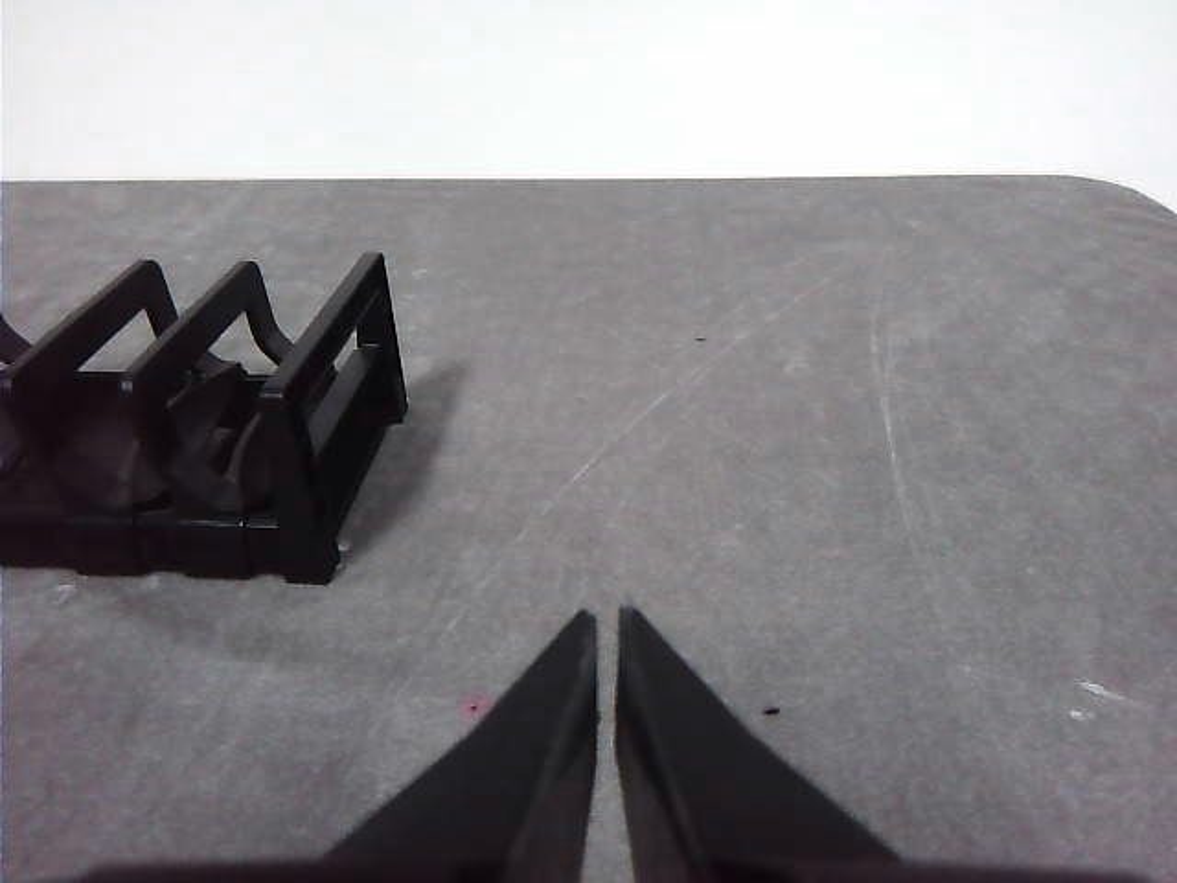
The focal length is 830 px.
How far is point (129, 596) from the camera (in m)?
0.289
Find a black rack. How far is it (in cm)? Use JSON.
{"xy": [181, 460], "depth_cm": 28.4}
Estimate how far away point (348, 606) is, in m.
0.286
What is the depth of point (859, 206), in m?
0.631
